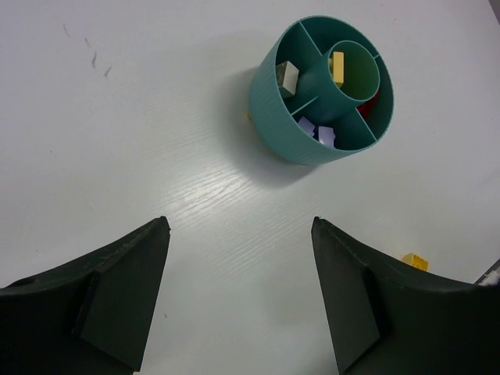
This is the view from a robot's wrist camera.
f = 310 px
Euclidean distance to the yellow lego at pixel 337,58 from fingertips = 214 mm
